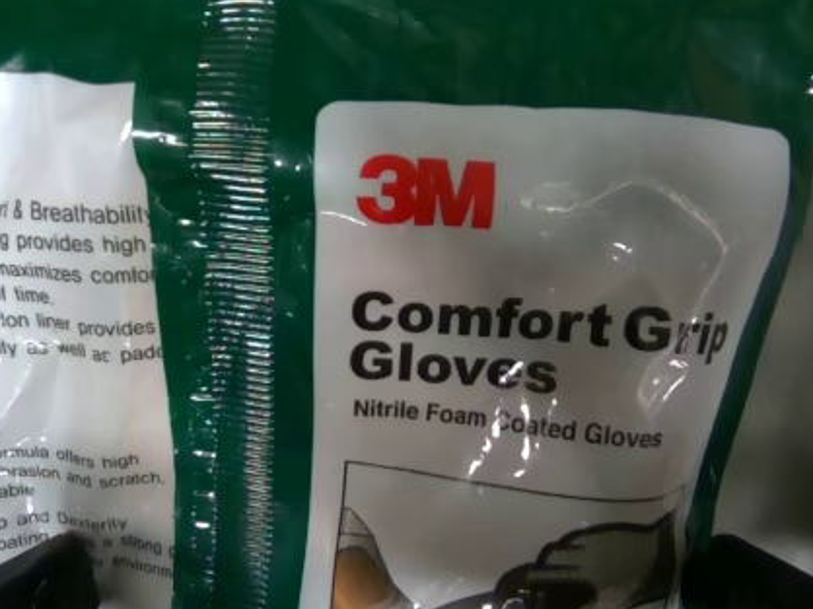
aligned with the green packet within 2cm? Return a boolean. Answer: false
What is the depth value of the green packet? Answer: Roughly 7.9cm from the viewpoint.
